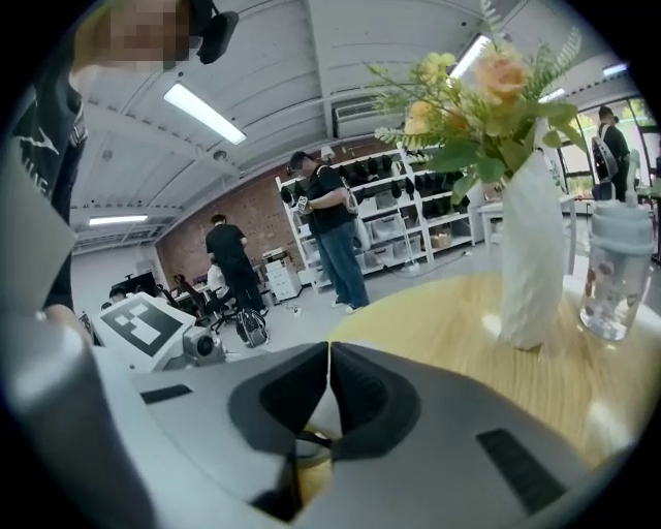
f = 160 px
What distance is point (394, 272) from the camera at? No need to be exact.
2.5m or so.

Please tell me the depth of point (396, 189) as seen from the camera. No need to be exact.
Looks like 2.1m.

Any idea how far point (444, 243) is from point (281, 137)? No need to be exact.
Around 3.4m.

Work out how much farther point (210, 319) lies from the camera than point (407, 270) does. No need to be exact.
0.6m more distance.

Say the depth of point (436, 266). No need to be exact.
Close to 2.1m.

